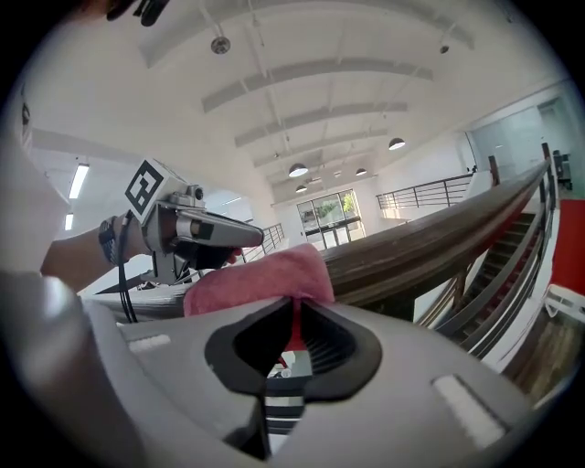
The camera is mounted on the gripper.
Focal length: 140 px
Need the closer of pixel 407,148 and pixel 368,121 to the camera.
I'd say pixel 368,121.

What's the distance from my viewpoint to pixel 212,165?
Approximately 2.09 metres.

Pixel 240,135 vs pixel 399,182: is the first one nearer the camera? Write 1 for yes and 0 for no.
1

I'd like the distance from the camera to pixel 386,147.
About 3.84 metres.

